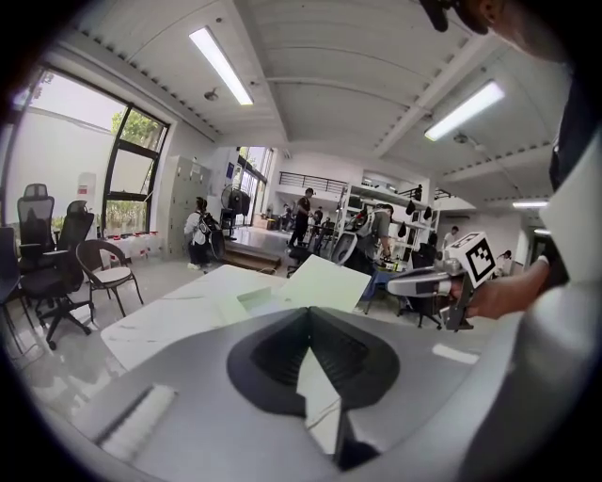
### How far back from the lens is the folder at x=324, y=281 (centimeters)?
60.4 cm

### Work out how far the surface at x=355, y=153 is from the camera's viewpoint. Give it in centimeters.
265.9 cm

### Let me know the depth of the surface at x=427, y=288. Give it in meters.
0.173 m

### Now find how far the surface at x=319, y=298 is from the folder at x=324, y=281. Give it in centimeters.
8.1 cm

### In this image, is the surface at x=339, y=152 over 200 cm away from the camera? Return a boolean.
true

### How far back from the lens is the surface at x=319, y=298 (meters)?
0.552 m

